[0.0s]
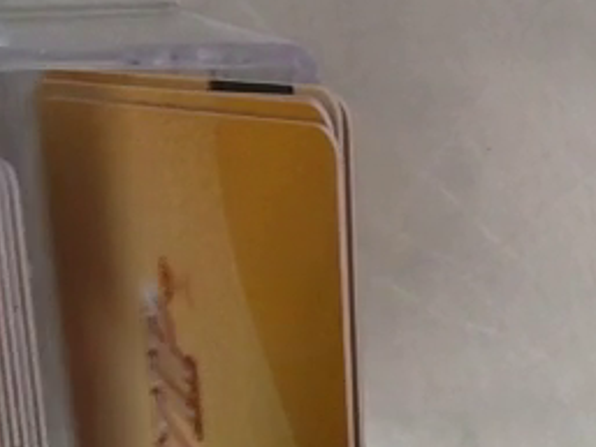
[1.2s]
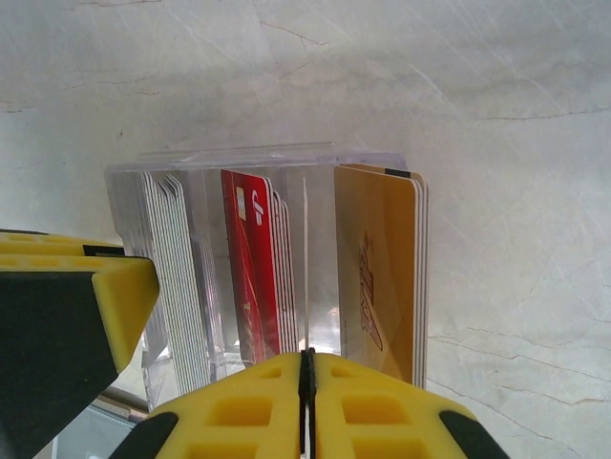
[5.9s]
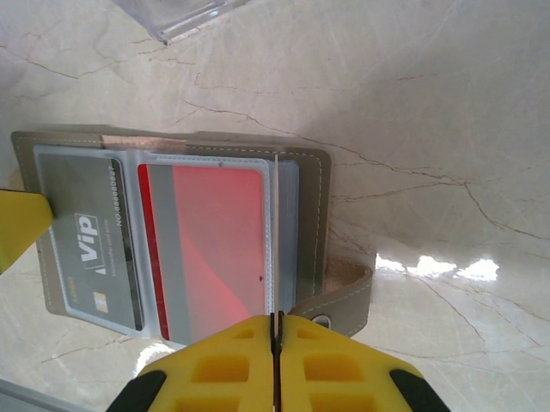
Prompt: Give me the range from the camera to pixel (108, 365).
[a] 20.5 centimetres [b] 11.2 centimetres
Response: a

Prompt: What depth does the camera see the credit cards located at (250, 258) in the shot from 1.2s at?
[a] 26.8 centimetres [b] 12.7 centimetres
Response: b

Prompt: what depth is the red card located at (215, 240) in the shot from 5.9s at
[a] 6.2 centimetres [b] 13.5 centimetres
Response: b

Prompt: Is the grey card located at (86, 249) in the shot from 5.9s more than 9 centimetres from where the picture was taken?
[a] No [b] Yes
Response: b

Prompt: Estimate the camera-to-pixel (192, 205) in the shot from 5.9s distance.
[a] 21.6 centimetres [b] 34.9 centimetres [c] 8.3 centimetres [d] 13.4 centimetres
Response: d

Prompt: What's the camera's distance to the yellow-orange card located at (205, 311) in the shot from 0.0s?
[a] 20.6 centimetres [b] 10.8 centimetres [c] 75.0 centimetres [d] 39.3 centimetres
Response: b

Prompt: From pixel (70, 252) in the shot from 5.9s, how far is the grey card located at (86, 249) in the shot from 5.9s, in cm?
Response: 1.3 centimetres

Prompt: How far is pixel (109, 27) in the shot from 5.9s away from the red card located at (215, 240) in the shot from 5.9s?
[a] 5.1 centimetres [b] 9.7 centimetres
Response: b

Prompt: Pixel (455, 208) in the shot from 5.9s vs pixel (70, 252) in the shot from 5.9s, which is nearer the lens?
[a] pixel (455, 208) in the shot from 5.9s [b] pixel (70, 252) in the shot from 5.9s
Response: a

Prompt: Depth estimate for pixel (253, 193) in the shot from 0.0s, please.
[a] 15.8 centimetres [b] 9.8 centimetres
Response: b

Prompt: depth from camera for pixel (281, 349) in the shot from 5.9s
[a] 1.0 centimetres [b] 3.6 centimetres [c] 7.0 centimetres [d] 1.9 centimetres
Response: c

